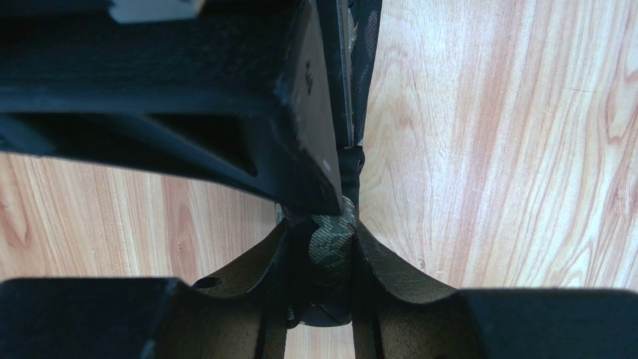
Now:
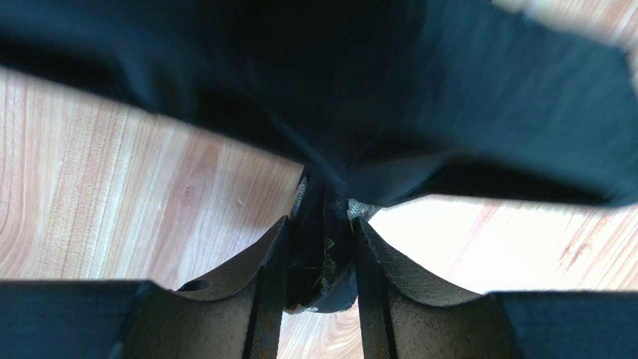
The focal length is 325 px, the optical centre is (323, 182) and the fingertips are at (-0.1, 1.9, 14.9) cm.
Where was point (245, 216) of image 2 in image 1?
[232, 255]
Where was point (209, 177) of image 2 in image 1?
[191, 231]
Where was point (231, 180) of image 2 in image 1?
[208, 228]
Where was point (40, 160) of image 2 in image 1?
[74, 233]
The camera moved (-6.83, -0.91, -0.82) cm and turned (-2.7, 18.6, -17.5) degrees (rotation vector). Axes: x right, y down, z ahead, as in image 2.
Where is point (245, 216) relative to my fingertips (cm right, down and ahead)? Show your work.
Match in image 1: (232, 255)
Lens distortion: small
Corrected for the turn = (232, 255) rotated by (2.7, -18.6, 17.5) degrees = (85, 197)
Disparity in x = 85 - 245 = -160 px
Pixels from centre = 85 - 323 = -238 px
Depth = (focal length · move right - pixels from centre · move ahead) / disparity = (325 · (-6.83) - (-238) · (-0.82)) / (-160) = (-2219.75 - 195.16) / (-160) = -2414.91 / (-160) = 15.1 cm
Right of the camera = (x - centre x) · depth / focal length = (245 - 323) · 15.1 / 325 = -3.6 cm
Down from the camera = (y - centre y) · depth / focal length = (216 - 182) · 15.1 / 325 = 1.6 cm
From the fingertips = (right, down, depth) - fingertips = (-3.6, 1.6, 15.1) - (-0.1, 1.9, 14.9) = (-3.5, -0.3, 0.2) cm
Would closing now pinch that exact spot? maybe
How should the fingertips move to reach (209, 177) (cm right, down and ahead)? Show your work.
Match in image 1: (191, 231)
Lens distortion: small
Corrected for the turn = (191, 231) rotated by (2.7, -18.6, 17.5) degrees = (37, 155)
Disparity in x = 37 - 209 = -172 px
Pixels from centre = 37 - 323 = -286 px
Depth = (focal length · move right - pixels from centre · move ahead) / disparity = (325 · (-6.83) - (-286) · (-0.82)) / (-172) = (-2219.75 - 234.52) / (-172) = -2454.27 / (-172) = 14.3 cm
Right of the camera = (x - centre x) · depth / focal length = (209 - 323) · 14.3 / 325 = -5.0 cm
Down from the camera = (y - centre y) · depth / focal length = (177 - 182) · 14.3 / 325 = -0.2 cm
From the fingertips = (right, down, depth) - fingertips = (-5.0, -0.2, 14.3) - (-0.1, 1.9, 14.9) = (-4.9, -2.1, -0.6) cm
Would closing now pinch that exact spot? no
